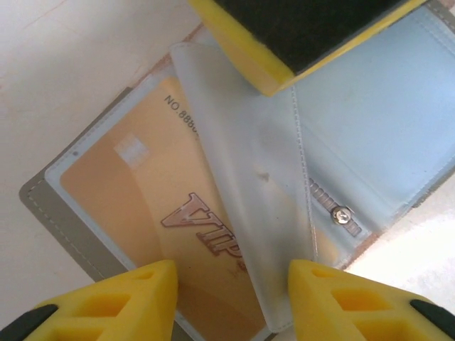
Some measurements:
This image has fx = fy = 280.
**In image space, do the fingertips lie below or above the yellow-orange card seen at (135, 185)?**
below

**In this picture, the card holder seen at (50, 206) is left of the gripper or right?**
left

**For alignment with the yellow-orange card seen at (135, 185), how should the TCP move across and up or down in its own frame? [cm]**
left 3.7 centimetres, up 2.0 centimetres

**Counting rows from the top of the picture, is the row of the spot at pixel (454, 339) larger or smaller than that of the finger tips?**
larger

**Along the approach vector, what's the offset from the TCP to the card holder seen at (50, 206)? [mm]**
about 25 millimetres

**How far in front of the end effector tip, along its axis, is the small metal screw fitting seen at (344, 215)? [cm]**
about 1.4 centimetres

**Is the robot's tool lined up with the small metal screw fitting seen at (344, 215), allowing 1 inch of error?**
no

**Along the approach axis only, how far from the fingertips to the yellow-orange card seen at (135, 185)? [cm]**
about 2.4 centimetres

